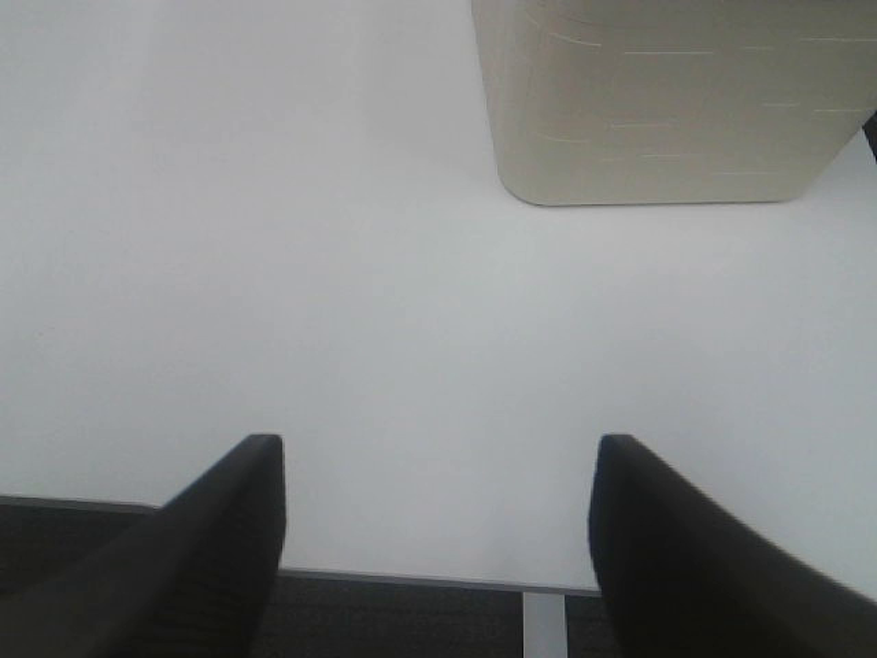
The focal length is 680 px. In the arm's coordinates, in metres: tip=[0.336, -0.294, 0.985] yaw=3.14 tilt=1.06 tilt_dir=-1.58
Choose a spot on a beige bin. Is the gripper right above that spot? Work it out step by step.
Beige bin: at (658, 111)
Where the gripper would land: below the picture
Error right in the picture ≈ 0.128 m
Error up in the picture ≈ 0.272 m
Picture right, in the arm's axes = (cos(yaw), sin(yaw)) = (cos(3.14), sin(3.14)) = (-1.000, 0.002)
Picture up, in the arm's axes = (-sin(yaw), cos(yaw)) = (-0.002, -1.000)
Move = error right × picture right + error up × picture up = 0.128 × (-1.000, 0.002) + 0.272 × (-0.002, -1.000) = (-0.129, -0.272) m
New position = tip + move = (0.336, -0.294) + (-0.129, -0.272) = (0.207, -0.566) m
Distance to move = √((-0.129)² + (-0.272)²) = 0.301 m
Lined up (within 0.02 m)? 0.301 ≥ 0.02, so no
